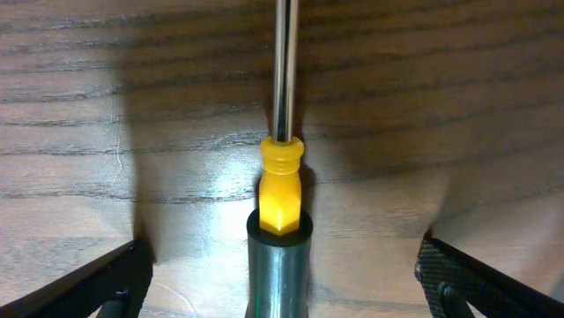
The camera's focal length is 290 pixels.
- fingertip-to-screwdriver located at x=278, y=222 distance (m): 0.03
